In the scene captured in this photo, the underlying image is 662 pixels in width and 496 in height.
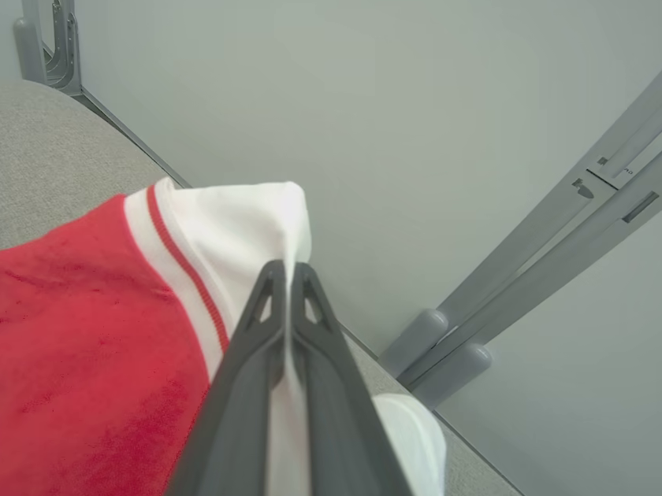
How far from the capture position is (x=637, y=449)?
1.556 feet

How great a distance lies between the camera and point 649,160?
365 millimetres

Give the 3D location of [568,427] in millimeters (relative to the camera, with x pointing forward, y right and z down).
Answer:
(508, 283, 215)

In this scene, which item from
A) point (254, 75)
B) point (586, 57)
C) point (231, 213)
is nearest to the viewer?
point (231, 213)

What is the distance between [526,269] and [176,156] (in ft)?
1.897

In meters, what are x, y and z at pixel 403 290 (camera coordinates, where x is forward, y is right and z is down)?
(0.553, 0.098, 0.059)

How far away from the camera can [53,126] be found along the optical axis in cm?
34.7

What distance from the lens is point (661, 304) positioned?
1.328 ft

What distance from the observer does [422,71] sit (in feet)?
1.388

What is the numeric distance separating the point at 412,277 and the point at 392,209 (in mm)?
97

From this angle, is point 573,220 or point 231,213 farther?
point 573,220

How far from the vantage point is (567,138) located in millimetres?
388

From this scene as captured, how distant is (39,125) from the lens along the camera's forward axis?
1.103 ft

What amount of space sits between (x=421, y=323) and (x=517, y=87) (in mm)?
309

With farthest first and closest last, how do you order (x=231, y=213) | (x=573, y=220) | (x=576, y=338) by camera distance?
(x=576, y=338) → (x=573, y=220) → (x=231, y=213)

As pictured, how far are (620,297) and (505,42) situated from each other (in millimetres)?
273

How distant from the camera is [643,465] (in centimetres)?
47.8

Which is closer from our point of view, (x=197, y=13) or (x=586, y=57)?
(x=586, y=57)

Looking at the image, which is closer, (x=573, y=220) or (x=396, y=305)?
(x=573, y=220)

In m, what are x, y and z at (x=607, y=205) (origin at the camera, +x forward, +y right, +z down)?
(0.395, 0.255, -0.040)

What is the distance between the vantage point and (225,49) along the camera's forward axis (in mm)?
538

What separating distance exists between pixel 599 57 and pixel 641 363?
30.4cm

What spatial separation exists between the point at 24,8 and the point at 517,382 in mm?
1089
